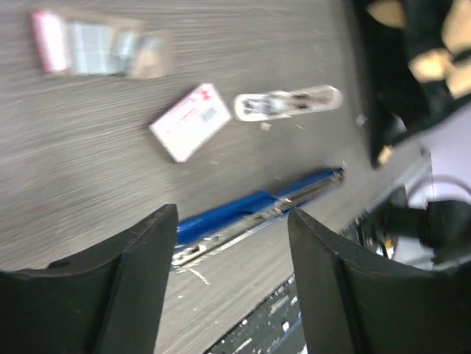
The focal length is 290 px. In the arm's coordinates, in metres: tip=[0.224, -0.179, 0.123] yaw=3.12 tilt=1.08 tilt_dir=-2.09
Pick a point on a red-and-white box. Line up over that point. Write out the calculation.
Red-and-white box: pixel (202, 113)
Spot straight below the gripper: (140, 199)
Gap right in the picture ≈ 0.045 m
Gap up in the picture ≈ 0.073 m
Picture right, in the arm's axes = (cos(yaw), sin(yaw)) = (cos(3.12), sin(3.12)) = (-1.000, 0.022)
Picture up, in the arm's axes = (-sin(yaw), cos(yaw)) = (-0.022, -1.000)
Move = gap right × picture right + gap up × picture up = 0.045 × (-1.000, 0.022) + 0.073 × (-0.022, -1.000) = (-0.047, -0.072) m
Goal = tip + move = (0.224, -0.179) + (-0.047, -0.072) = (0.177, -0.251) m
Distance to move = √((-0.047)² + (-0.072)²) = 0.086 m
Lined up already (within 0.02 m)? 0.086 ≥ 0.02, so no
